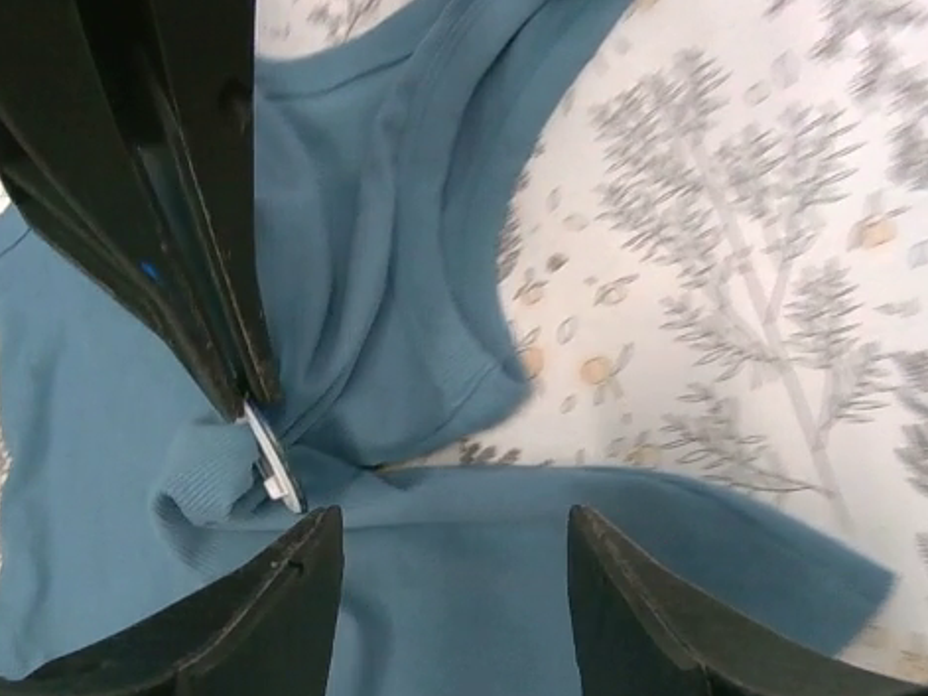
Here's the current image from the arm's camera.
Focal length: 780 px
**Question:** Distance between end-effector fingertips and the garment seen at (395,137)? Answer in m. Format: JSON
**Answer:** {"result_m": 0.190}

